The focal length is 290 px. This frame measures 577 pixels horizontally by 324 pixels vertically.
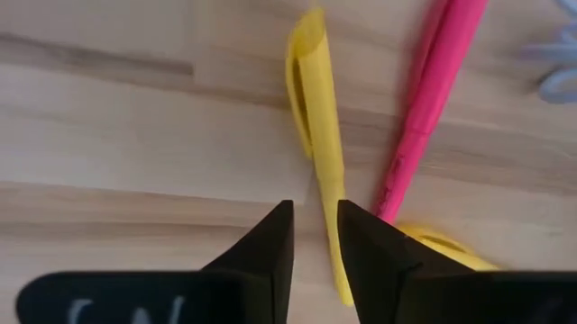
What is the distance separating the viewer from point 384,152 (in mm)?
130

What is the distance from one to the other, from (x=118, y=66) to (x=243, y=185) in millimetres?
64

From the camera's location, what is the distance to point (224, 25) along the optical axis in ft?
0.333

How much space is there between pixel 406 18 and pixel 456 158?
0.069 m

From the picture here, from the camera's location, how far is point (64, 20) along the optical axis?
9.4 cm

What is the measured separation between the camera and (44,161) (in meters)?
0.109

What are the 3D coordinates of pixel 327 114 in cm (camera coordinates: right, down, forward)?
(1.4, -1.9, 11.0)

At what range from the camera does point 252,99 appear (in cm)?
11.2

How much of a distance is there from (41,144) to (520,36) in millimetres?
193

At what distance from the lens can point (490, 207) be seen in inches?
5.96

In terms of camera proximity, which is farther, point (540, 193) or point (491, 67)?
point (540, 193)

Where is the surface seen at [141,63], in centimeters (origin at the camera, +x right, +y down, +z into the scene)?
(-5.2, -3.6, 10.2)

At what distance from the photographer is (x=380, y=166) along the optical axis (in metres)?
0.132

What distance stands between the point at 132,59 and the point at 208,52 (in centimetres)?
2.6

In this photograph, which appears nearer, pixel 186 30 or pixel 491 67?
pixel 186 30

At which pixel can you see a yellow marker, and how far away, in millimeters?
[315, 127], 112 millimeters

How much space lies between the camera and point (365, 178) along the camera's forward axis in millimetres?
133

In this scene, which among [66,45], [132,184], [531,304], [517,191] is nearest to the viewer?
[531,304]
